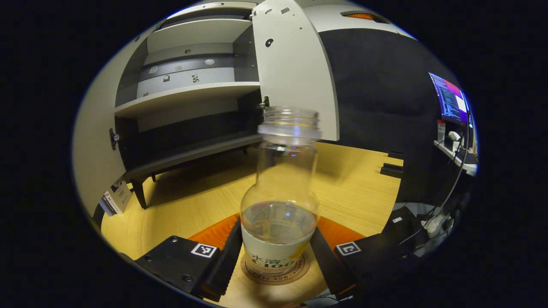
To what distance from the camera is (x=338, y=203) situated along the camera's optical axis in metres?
0.254

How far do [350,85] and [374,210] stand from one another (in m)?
1.028

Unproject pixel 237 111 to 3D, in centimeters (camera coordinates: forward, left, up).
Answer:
(56.9, 16.0, 23.0)

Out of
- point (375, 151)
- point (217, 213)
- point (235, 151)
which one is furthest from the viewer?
point (235, 151)

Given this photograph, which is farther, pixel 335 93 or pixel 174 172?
pixel 174 172

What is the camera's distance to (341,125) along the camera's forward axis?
854 millimetres

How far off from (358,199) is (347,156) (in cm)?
27.5

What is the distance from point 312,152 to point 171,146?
571 mm

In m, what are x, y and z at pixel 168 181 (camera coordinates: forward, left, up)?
(0.427, 0.426, -0.116)

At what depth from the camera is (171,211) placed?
260 mm

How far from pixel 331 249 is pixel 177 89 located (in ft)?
1.359

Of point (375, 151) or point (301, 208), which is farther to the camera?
point (375, 151)

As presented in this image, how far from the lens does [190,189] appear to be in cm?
36.9

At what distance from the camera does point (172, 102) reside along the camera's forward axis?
11.93 inches

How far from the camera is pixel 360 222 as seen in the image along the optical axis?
7.47 inches

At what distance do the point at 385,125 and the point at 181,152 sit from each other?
4.628 ft

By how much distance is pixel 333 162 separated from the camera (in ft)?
1.480

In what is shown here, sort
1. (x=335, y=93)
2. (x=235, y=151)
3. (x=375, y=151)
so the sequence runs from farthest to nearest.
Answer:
(x=235, y=151), (x=375, y=151), (x=335, y=93)

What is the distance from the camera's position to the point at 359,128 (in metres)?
0.916

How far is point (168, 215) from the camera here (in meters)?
0.242

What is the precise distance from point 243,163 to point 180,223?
0.357m

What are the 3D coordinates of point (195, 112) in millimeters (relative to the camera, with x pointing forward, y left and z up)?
(470, 318, 206)
